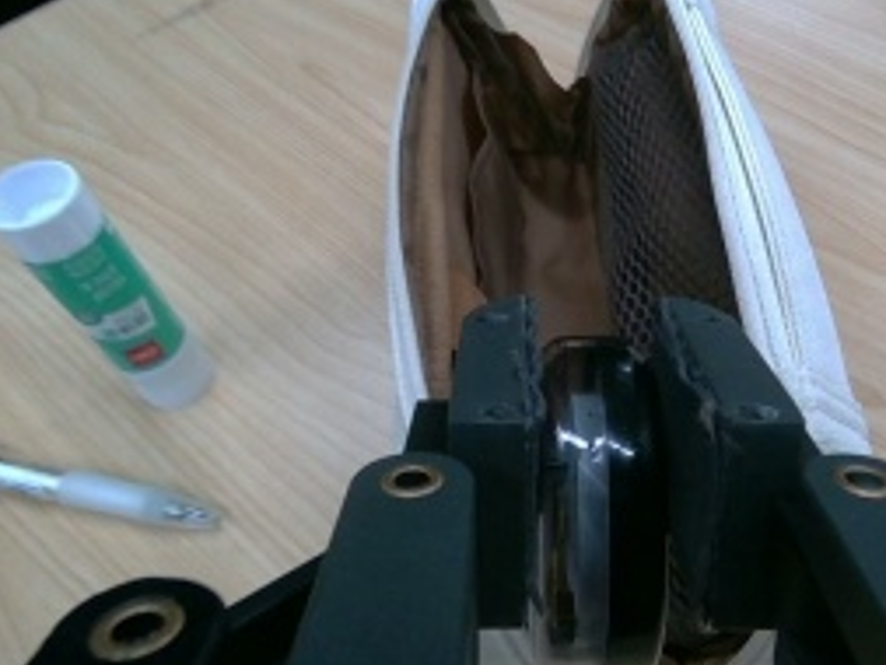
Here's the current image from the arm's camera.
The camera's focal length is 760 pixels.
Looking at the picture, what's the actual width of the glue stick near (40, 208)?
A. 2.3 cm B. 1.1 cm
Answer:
A
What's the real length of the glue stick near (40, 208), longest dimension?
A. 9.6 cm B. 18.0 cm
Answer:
A
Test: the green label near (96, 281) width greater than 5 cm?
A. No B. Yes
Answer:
A
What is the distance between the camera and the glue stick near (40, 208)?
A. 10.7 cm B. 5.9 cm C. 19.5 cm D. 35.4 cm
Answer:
C
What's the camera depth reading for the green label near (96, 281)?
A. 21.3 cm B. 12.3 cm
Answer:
A
